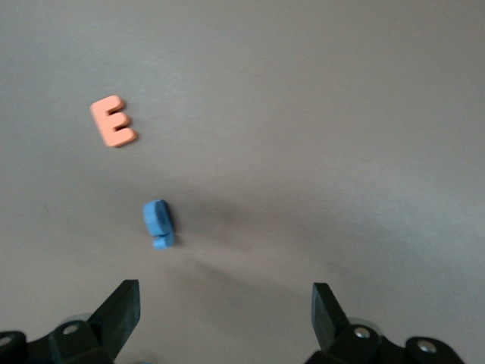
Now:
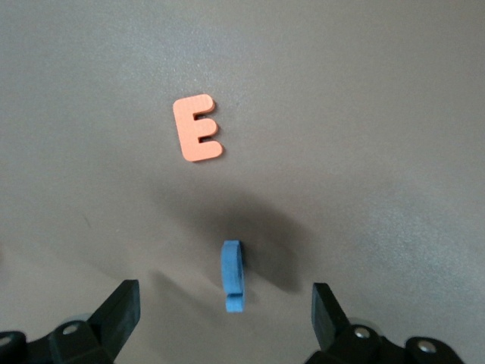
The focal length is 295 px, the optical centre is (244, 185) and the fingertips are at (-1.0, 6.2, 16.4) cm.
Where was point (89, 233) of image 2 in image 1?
[49, 217]
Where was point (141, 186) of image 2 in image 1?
[81, 172]
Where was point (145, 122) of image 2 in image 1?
[74, 124]
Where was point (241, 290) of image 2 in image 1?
[165, 233]
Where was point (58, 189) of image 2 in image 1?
[19, 188]
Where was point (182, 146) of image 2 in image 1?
[103, 136]
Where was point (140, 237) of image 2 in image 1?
[88, 212]
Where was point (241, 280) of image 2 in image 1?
[165, 225]
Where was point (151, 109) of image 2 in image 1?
[76, 114]
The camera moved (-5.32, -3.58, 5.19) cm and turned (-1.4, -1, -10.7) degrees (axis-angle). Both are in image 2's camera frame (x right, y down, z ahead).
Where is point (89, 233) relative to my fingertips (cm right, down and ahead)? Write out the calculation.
In image 1: (49, 217)
Lens distortion: small
Without the rotation = (49, 217) rotated by (1.4, 1, 10.7) degrees = (55, 174)
Disparity in y = 174 − 233 = -59 px
Pixels from centre = 174 − 185 = -11 px
Depth = (focal length × move down − pixels from centre × move ahead) ÷ disparity = (295 × (-3.58) − (-11) × 5.19) ÷ (-59) = (-1056.1 − (-57.09)) ÷ (-59) = -999.01 ÷ (-59) = 16.9 cm
Right of the camera = (x − centre x) × depth ÷ focal length = (89 − 244) × 16.9 ÷ 295 = -8.9 cm
Down from the camera = (y − centre y) × depth ÷ focal length = (233 − 185) × 16.9 ÷ 295 = 2.7 cm
Offset = (right, down, depth) − fingertips = (-8.9, 2.7, 16.9) − (-1.0, 6.2, 16.4) = (-7.9, -3.5, 0.5) cm
If I closed now, would that point be between the fingertips? no
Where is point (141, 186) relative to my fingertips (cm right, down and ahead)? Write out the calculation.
In image 1: (81, 172)
Lens distortion: small
Without the rotation = (81, 172) rotated by (1.4, 1, 10.7) degrees = (93, 136)
Disparity in y = 136 − 186 = -50 px
Pixels from centre = 136 − 185 = -49 px
Depth = (focal length × move down − pixels from centre × move ahead) ÷ disparity = (295 × (-3.58) − (-49) × 5.19) ÷ (-50) = (-1056.1 − (-254.31)) ÷ (-50) = -801.79 ÷ (-50) = 16.0 cm
Right of the camera = (x − centre x) × depth ÷ focal length = (141 − 244) × 16.0 ÷ 295 = -5.6 cm
Down from the camera = (y − centre y) × depth ÷ focal length = (186 − 185) × 16.0 ÷ 295 = 0.1 cm
Offset = (right, down, depth) − fingertips = (-5.6, 0.1, 16.0) − (-1.0, 6.2, 16.4) = (-4.6, -6.1, -0.4) cm
If I closed now, would that point be between the fingertips? no
